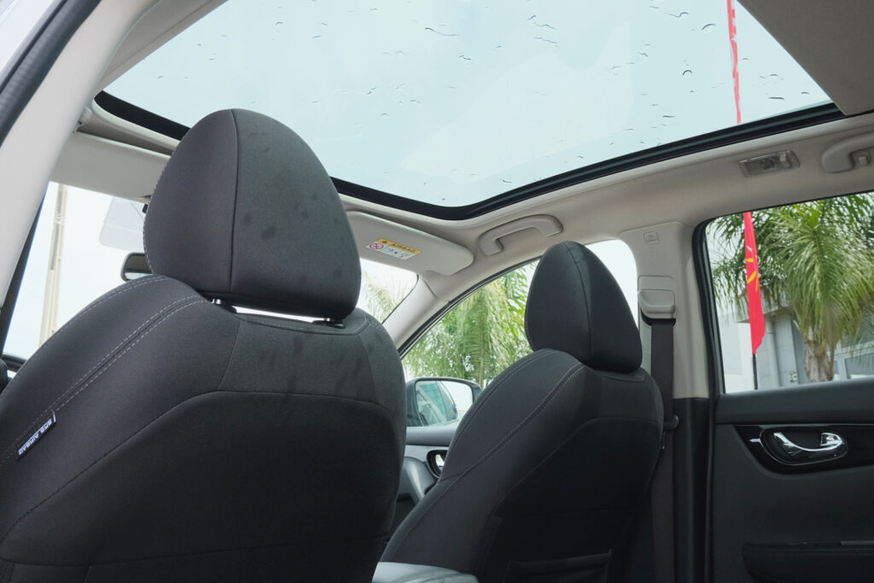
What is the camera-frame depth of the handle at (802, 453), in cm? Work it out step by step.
Opposite edges: (769, 447), (847, 449)
Actual span parallel to the image plane ≈ 14.3 cm
Span in the image = √((847 − 769)² + (449 − 447)²) = 78 px
Focal length ≈ 820 px
Distance from the camera = focal length × actual span ÷ span in the image = 820 × 14.3 ÷ 78 = 150.3 cm
